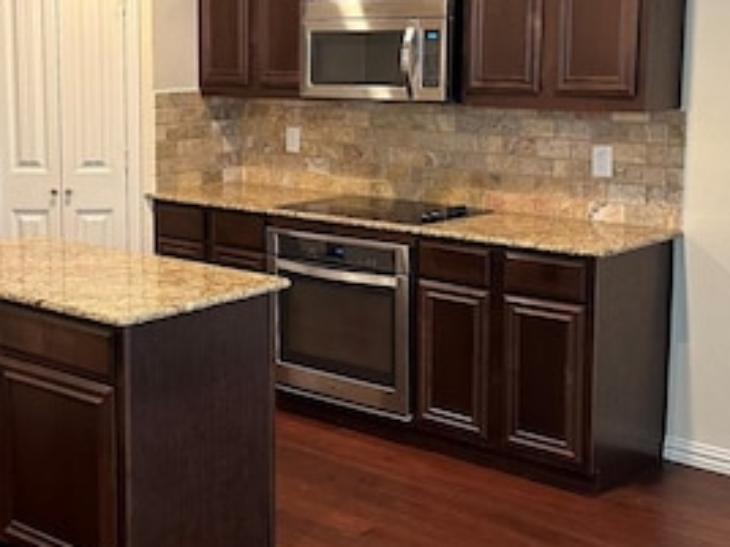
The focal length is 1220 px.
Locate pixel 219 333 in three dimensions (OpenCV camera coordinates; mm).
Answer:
(-420, 171, 3505)

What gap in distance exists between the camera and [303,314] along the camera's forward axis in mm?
5207

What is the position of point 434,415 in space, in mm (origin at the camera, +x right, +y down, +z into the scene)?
(260, 541, 4831)

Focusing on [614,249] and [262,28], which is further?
[262,28]

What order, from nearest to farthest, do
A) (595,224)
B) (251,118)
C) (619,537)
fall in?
(619,537) → (595,224) → (251,118)

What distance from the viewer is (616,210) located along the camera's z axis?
4.91 meters

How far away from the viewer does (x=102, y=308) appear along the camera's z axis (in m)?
3.22

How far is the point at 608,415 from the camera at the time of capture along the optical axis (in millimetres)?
4502

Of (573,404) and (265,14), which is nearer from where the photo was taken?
(573,404)

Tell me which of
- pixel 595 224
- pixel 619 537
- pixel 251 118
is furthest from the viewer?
pixel 251 118

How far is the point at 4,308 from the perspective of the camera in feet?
11.4

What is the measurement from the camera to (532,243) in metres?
4.46

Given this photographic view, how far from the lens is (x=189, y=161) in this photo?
232 inches

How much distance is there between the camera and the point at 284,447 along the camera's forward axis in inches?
193

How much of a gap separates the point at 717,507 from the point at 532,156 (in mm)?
1549

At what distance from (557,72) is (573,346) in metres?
1.05

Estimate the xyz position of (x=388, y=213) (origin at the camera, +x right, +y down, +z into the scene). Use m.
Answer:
(0.09, -0.25, 5.14)

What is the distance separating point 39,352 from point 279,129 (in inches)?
110

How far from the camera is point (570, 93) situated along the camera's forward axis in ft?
15.3

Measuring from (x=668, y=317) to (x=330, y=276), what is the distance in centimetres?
131

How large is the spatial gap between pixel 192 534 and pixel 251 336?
23.3 inches

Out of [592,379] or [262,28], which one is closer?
[592,379]

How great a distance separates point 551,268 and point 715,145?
794 mm
